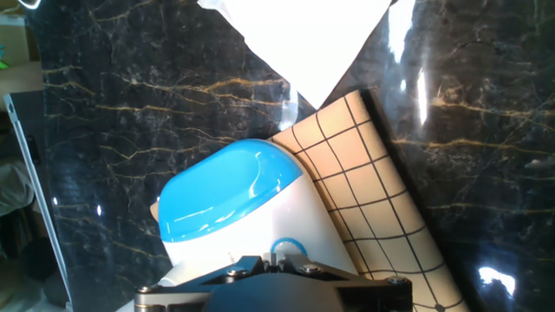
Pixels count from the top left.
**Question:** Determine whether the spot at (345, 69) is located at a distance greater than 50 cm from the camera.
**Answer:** no

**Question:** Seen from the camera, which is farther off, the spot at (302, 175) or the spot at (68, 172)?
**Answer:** spot at (68, 172)

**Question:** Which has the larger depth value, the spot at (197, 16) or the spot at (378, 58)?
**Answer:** spot at (197, 16)

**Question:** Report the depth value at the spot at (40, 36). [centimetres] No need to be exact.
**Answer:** 40

